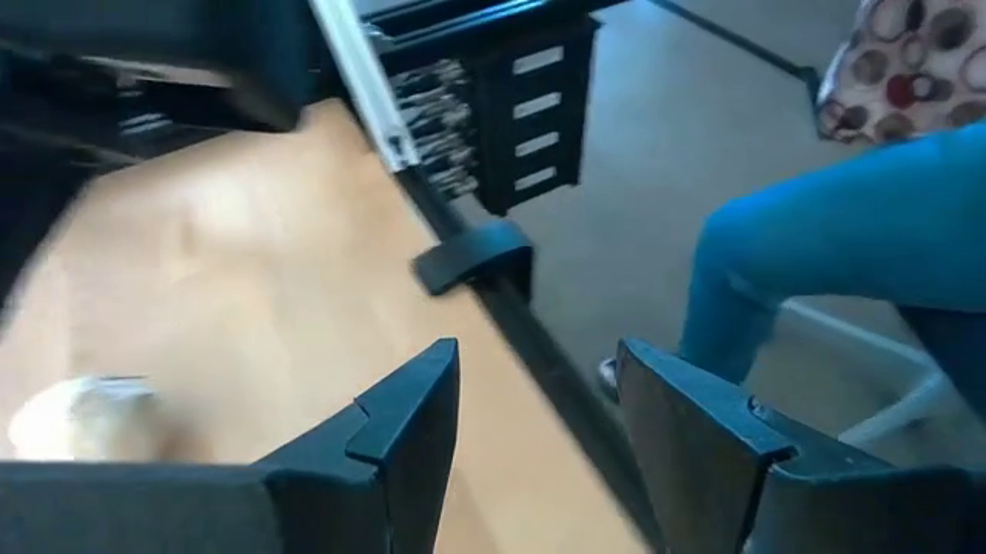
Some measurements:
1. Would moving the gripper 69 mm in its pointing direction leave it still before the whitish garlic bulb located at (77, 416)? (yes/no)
no
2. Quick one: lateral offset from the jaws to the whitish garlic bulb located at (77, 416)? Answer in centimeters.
16.1 left
